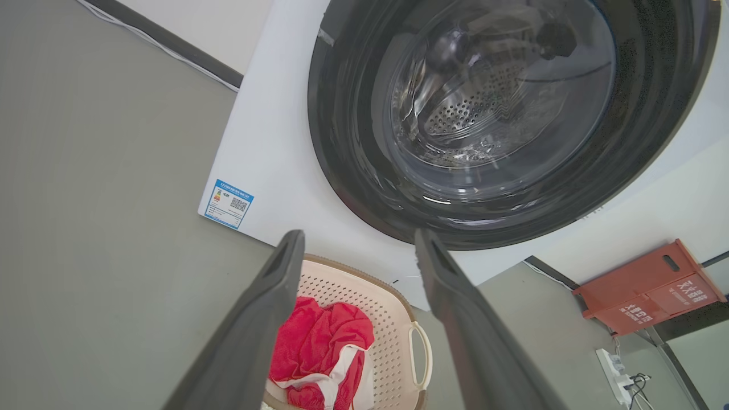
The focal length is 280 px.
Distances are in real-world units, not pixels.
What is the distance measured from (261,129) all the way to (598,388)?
4.897ft

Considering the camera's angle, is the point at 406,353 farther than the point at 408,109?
Yes

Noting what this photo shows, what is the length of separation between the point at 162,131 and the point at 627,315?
2.020 metres

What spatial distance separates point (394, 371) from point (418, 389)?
2.49 inches

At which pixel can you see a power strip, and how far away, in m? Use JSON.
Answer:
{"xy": [614, 370], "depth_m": 1.126}

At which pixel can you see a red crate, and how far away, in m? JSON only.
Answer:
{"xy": [648, 285], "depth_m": 1.180}

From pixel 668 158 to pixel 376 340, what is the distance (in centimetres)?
58.1

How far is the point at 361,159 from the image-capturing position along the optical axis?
423mm

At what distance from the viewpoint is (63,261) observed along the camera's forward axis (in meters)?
0.392

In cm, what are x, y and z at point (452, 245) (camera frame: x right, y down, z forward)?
(16.0, 8.7, 48.8)

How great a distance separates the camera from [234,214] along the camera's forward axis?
0.540 meters

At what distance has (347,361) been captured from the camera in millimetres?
444

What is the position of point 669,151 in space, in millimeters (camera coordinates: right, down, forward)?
(453, -67, 380)

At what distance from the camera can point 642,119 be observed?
343 mm

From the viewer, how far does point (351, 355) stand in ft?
1.484

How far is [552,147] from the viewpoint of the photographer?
427 mm

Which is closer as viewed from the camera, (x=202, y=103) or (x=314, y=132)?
(x=314, y=132)

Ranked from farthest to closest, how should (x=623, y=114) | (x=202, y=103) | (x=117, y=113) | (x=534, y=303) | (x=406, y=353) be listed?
(x=534, y=303) → (x=202, y=103) → (x=117, y=113) → (x=406, y=353) → (x=623, y=114)

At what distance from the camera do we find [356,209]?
47.3 cm

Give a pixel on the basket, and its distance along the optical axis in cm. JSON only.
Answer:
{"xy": [373, 319], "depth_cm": 56.6}
